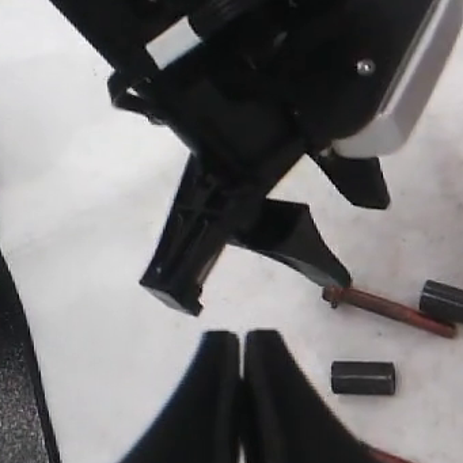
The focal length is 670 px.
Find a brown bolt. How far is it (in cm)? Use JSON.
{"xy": [353, 298], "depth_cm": 37.8}
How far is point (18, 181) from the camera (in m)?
0.499
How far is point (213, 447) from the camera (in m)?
0.079
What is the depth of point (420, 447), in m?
0.356
